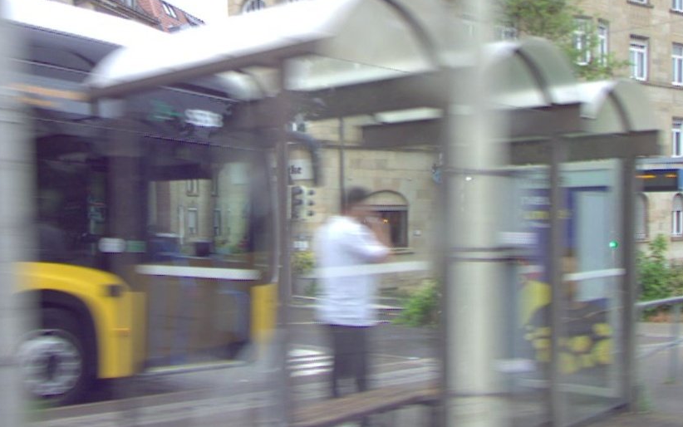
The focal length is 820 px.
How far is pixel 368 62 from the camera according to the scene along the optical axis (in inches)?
216

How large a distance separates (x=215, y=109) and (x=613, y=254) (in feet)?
12.3

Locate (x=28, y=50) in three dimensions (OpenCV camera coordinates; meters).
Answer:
(-1.36, -0.69, 3.42)

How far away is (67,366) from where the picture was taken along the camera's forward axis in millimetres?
6525

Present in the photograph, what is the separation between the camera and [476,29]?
299cm

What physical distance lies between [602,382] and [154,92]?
15.3 ft

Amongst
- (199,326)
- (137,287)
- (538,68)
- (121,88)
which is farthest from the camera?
(199,326)

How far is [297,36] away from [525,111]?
2.76 metres

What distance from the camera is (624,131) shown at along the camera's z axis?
758cm

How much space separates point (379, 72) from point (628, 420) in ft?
10.7

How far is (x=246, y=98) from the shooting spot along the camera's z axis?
241 inches

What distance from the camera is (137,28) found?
5.12 m

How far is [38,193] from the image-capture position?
345 centimetres

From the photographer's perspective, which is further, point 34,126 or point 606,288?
point 606,288

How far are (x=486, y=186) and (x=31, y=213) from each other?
1.90 m

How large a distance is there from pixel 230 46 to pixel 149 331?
4.19m

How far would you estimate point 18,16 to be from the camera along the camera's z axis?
3455mm

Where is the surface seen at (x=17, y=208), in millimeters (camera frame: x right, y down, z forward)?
(-1460, -30, 3513)

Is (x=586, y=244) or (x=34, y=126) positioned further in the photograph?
(x=586, y=244)

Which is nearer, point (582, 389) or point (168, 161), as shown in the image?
point (582, 389)

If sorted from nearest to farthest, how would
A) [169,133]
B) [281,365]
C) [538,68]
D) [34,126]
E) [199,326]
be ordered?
1. [34,126]
2. [281,365]
3. [538,68]
4. [199,326]
5. [169,133]

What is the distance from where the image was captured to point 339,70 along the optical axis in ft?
18.7

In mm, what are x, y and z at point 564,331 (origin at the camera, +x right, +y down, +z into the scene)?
(1989, 1051, 7947)
